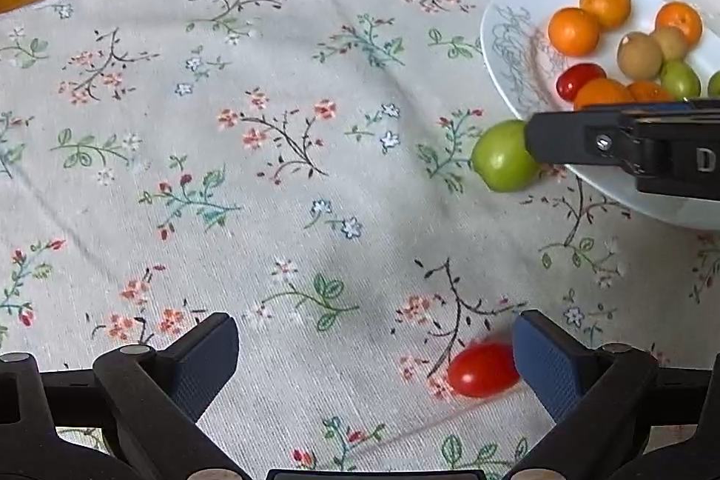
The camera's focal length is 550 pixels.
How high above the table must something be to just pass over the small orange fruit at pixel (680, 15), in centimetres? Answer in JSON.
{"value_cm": 3.0}

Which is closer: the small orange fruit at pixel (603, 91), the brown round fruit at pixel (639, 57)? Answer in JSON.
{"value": "small orange fruit"}

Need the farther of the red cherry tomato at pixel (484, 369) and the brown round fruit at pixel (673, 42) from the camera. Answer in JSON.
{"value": "brown round fruit"}

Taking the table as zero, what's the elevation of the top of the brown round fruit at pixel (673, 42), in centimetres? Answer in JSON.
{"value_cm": 2.6}

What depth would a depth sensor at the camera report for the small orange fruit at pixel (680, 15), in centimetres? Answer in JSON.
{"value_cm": 30.4}

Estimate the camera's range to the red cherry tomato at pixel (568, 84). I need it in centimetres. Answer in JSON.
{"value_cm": 26.2}

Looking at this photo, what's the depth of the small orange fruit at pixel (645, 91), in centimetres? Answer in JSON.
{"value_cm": 25.2}

